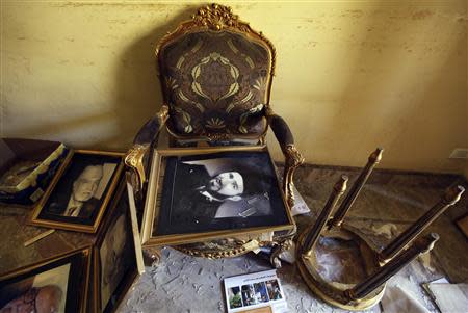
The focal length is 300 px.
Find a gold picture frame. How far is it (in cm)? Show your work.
Pixel: (204, 231)
Opposite edges: (145, 202), (283, 194)
Size in the image = √((283 − 145)² + (202 − 194)²) = 138 px
Real size ≈ 52.8 cm
Depth = focal length × real size / size in the image = 300 × 52.8 / 138 = 114.8 cm
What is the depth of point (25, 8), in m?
1.32
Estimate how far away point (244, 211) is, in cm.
114.7
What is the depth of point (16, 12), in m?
1.33
